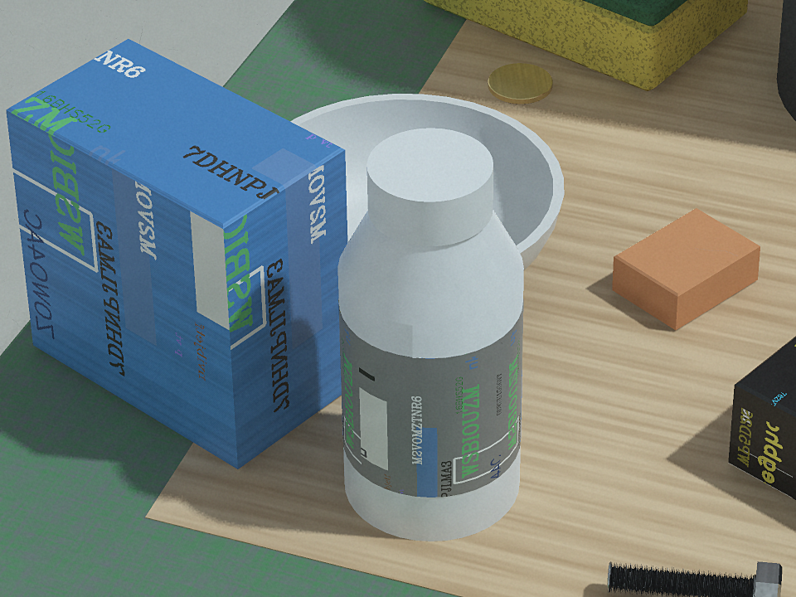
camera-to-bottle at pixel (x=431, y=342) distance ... 27.2 in
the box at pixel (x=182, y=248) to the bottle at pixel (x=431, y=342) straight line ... 2.8 in
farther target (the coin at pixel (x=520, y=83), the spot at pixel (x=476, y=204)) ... the coin at pixel (x=520, y=83)
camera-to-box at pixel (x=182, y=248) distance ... 28.4 in
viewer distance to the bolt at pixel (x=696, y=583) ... 27.8 in
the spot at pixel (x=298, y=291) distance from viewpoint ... 29.1 in
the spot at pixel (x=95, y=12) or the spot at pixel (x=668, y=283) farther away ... the spot at pixel (x=95, y=12)
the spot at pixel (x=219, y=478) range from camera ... 29.6 in
